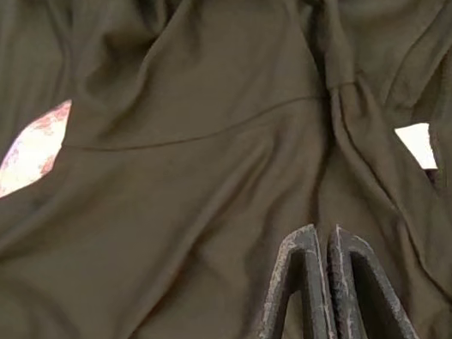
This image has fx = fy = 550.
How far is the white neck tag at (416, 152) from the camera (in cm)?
28.1
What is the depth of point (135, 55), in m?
0.288
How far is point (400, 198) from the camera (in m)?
0.254
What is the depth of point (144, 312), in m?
0.288
